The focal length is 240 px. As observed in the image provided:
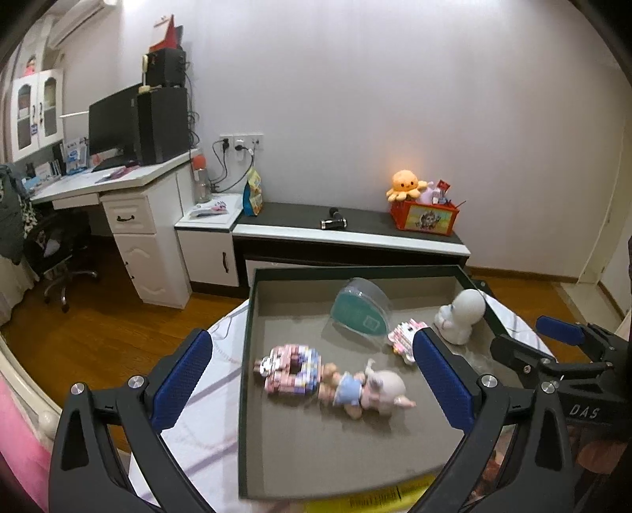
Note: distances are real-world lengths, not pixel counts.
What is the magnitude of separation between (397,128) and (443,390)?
130.2 centimetres

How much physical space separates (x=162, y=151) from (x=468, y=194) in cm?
169.3

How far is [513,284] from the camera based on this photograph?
1.479 m

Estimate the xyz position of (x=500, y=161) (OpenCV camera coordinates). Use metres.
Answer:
(1.187, -0.609, 1.080)

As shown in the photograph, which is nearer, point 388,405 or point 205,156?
point 388,405

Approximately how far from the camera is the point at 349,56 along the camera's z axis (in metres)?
0.873

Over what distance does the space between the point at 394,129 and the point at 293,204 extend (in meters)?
0.689

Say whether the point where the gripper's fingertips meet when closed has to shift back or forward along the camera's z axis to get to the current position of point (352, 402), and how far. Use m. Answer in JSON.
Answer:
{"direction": "forward", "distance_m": 0.049}

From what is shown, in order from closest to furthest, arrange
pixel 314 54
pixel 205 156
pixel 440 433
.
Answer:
pixel 440 433 → pixel 314 54 → pixel 205 156

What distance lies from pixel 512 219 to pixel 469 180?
0.534 m

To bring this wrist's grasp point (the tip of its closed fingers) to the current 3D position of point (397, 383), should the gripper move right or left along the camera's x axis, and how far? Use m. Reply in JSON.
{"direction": "right", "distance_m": 0.074}

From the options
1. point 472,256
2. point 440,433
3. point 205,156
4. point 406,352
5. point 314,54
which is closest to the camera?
point 440,433

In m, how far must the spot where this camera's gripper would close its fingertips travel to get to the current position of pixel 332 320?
0.159

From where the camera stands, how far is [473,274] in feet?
5.039

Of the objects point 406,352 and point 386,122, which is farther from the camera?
point 386,122

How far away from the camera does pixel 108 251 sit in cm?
149.0

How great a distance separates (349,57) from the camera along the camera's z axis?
0.874 meters

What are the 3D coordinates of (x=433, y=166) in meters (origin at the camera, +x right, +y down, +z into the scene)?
(0.692, -0.521, 1.169)

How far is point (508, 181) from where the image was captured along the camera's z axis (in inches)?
44.75

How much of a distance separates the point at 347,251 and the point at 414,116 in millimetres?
808

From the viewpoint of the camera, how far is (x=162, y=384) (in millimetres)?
64

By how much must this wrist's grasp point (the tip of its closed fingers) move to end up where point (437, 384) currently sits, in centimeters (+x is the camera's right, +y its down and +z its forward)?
(5.1, 1.5, -5.2)

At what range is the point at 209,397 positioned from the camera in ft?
0.631

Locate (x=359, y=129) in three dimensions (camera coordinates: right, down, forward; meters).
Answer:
(0.253, -0.663, 1.095)

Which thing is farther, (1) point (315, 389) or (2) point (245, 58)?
(2) point (245, 58)

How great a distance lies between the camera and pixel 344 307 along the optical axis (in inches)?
10.24

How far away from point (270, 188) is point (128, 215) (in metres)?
0.767
